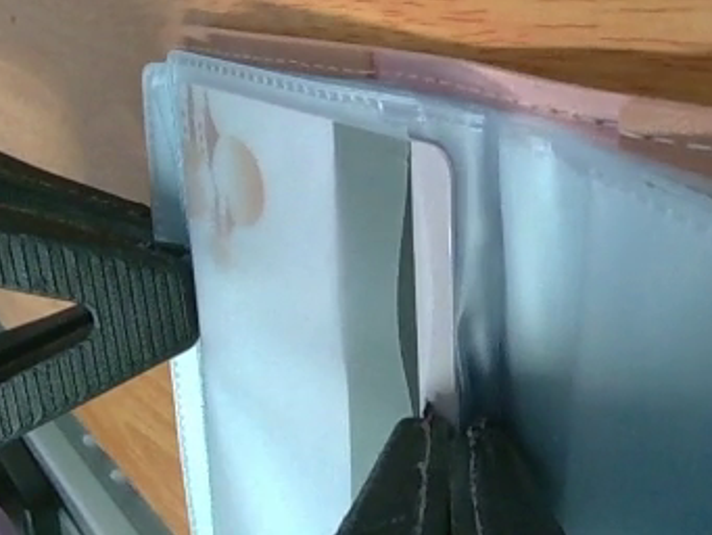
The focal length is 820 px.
Question: Find out if point (x=708, y=74) is farther than 2 inches from the camera
Answer: yes

Question: what depth is point (x=660, y=299) at
A rough figure will do.
Answer: about 3 inches

Question: Which is at less depth: point (x=57, y=331) or point (x=387, y=138)?
Answer: point (x=387, y=138)

Question: Taking 1 inch as the threshold, is point (x=591, y=268) beyond it from the camera?
Answer: yes

Question: From the camera, how far is point (x=374, y=331)? A rough figure will do.
Answer: about 4 inches

